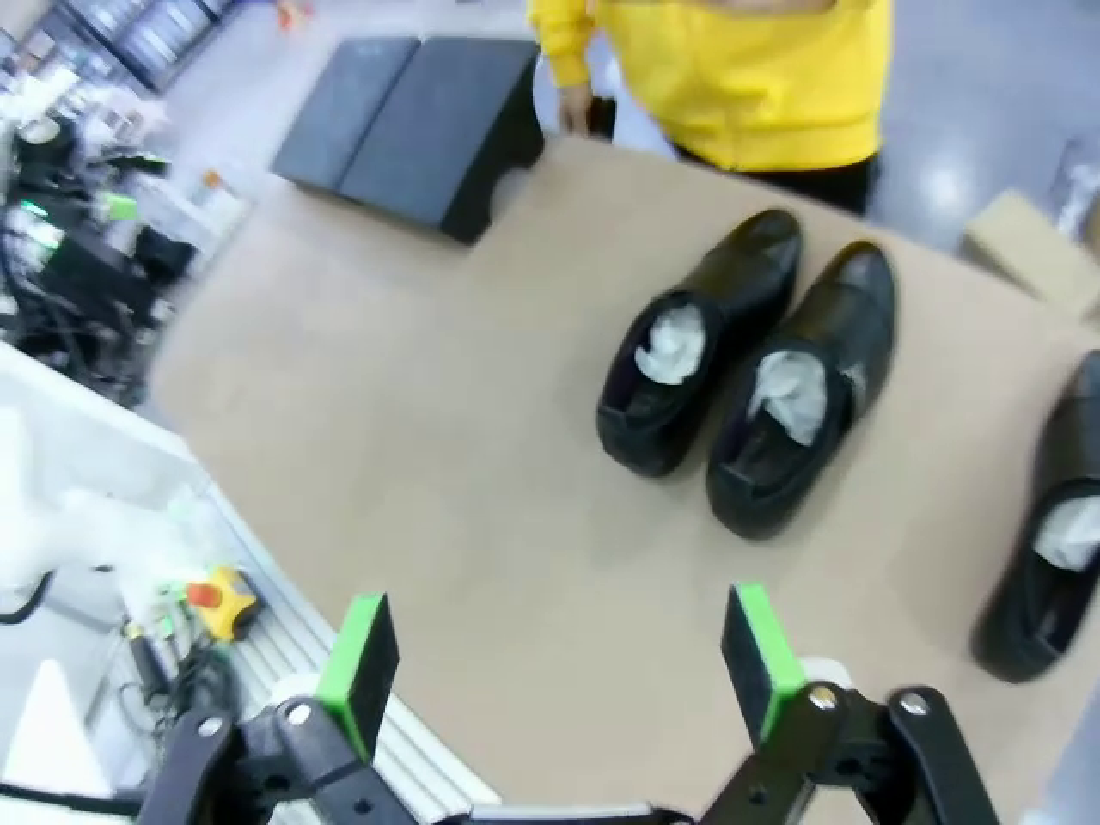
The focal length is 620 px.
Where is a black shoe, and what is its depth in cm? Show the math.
Position in the image: (739, 287)
Edge pixels: (652, 301), (734, 358)
Apparent size = √((734 - 652)² + (358 - 301)²) = 100 px
Real size ≈ 7.7 cm
Distance from the camera = focal length × real size / apparent size = 620 × 7.7 / 100 = 47.7 cm
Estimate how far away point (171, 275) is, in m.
2.705
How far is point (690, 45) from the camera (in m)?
0.569
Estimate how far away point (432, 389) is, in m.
0.627
